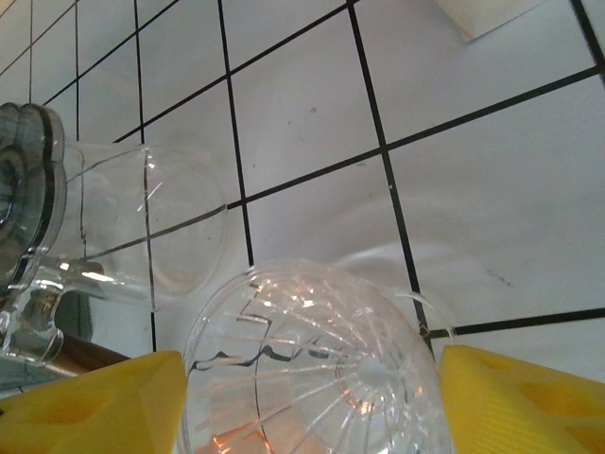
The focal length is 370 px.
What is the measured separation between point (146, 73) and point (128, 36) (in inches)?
2.33

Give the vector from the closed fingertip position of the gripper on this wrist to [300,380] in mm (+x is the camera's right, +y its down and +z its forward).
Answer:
(-3, 48, 113)

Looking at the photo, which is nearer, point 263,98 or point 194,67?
point 263,98

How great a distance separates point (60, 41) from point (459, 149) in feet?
1.52

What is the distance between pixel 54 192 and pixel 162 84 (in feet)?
0.64

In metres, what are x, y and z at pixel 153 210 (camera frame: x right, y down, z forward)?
(-0.120, -0.016, 0.300)

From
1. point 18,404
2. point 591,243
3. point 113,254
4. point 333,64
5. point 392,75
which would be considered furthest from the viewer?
point 113,254

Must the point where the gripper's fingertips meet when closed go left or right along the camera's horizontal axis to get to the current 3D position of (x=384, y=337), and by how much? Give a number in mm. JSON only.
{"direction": "right", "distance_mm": 39}

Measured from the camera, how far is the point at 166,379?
0.08 m

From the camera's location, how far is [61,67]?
16.32 inches

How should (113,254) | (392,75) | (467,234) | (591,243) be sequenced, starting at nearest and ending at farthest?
(591,243) < (467,234) < (392,75) < (113,254)

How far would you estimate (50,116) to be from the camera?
0.17m

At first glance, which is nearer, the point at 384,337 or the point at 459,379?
the point at 459,379

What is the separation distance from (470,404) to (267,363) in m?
0.16

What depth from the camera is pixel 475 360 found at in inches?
3.11

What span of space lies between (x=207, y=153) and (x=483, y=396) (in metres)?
0.25

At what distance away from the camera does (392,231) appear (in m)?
0.20

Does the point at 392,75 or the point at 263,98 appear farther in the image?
the point at 263,98

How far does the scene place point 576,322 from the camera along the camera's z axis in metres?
0.15

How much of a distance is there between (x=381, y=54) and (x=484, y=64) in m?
0.06

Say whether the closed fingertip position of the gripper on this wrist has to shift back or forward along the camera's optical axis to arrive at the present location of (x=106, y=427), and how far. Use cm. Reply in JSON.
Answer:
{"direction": "back", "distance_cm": 3.3}

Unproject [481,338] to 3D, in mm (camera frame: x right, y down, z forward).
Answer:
(82, 49, 169)

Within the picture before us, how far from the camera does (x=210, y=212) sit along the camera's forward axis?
0.27 m

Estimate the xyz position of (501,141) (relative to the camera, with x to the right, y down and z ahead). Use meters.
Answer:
(0.095, -0.042, 0.176)

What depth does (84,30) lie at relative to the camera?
399 millimetres

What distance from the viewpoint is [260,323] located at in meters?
0.23

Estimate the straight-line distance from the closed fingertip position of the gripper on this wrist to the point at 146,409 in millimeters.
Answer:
38
